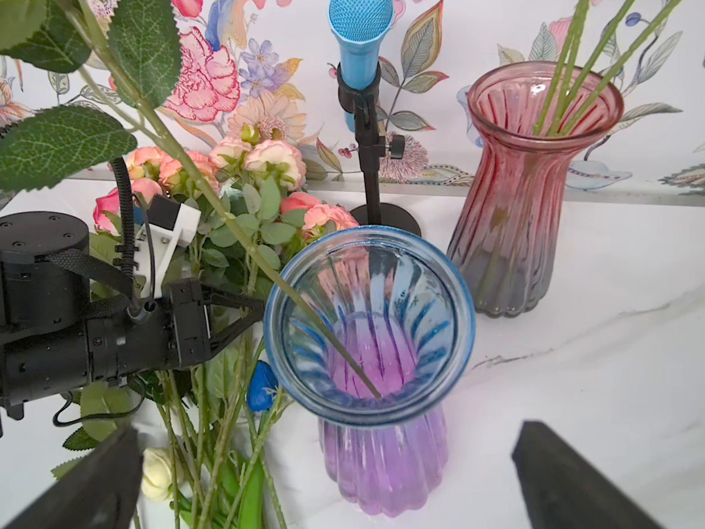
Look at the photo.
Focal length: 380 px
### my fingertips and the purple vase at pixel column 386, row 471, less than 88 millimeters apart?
No

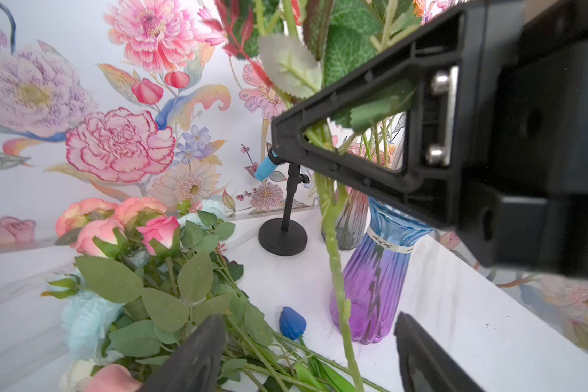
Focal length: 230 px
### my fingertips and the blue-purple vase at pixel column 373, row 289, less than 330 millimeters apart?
Yes

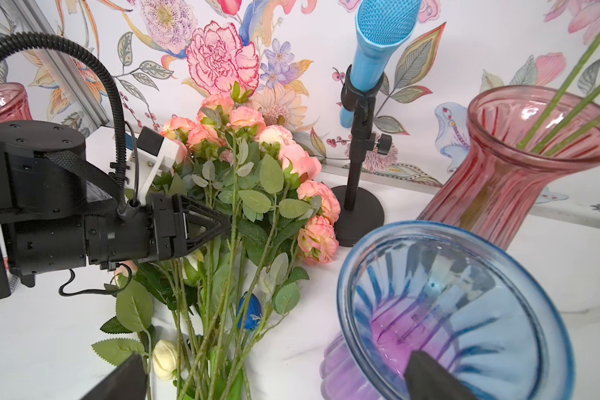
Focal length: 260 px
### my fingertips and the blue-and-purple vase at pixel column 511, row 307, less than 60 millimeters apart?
No

